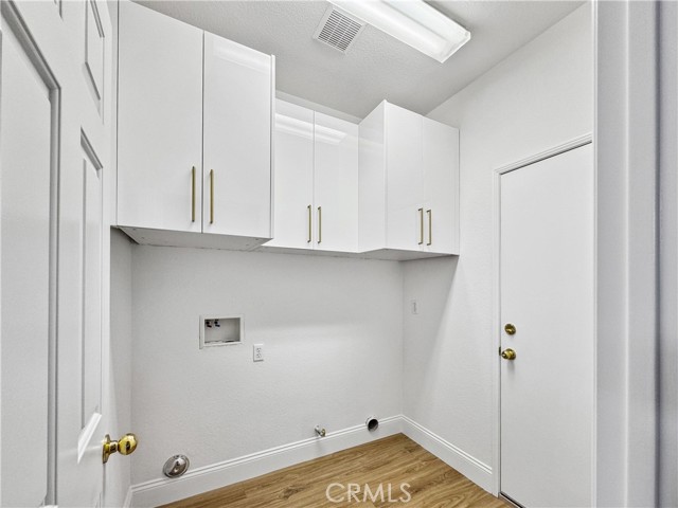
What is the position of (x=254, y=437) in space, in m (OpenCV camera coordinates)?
(-0.55, 1.20, 1.98)

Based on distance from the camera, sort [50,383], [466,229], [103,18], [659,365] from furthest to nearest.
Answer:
[466,229]
[103,18]
[50,383]
[659,365]

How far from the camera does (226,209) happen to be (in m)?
1.49

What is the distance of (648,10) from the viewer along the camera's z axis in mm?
261

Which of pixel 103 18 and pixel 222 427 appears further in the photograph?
pixel 222 427

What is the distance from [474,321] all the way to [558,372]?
1.74 feet

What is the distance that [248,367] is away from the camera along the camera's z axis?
199cm

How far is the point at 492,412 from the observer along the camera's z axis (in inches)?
73.2

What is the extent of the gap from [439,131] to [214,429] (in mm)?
2437

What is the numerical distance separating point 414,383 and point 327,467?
900mm

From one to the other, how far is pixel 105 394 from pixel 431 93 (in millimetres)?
2453

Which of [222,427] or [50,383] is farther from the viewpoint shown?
[222,427]

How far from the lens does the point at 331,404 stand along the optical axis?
227 cm

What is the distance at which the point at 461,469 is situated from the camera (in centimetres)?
202

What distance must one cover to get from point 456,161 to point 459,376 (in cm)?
151

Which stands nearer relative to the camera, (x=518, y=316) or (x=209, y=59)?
(x=209, y=59)

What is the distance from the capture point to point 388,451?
2.27 metres

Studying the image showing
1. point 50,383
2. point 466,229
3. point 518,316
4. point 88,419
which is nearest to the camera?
point 50,383

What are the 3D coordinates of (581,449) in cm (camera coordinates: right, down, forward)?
(116, 94, 146)

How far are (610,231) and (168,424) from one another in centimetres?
216

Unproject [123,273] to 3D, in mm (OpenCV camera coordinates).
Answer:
(-1063, 97, 1497)

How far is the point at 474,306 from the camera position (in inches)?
79.3

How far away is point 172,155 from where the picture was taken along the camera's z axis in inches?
54.6
